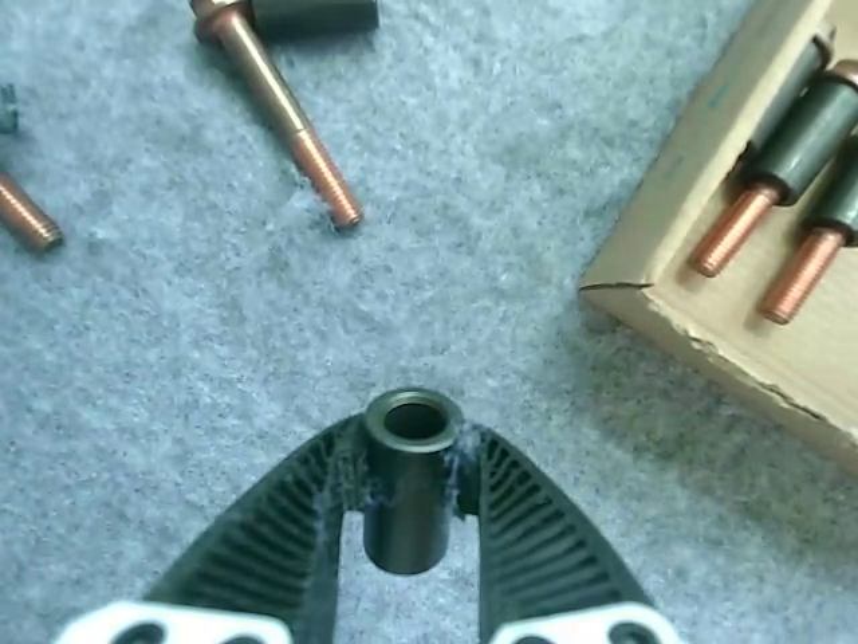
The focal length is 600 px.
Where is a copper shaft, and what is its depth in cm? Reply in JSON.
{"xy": [809, 264], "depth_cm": 18.3}
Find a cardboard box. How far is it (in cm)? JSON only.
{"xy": [794, 372], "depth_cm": 19.5}
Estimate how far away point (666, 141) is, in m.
0.19
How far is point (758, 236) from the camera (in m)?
0.19
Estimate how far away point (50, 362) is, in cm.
17.8
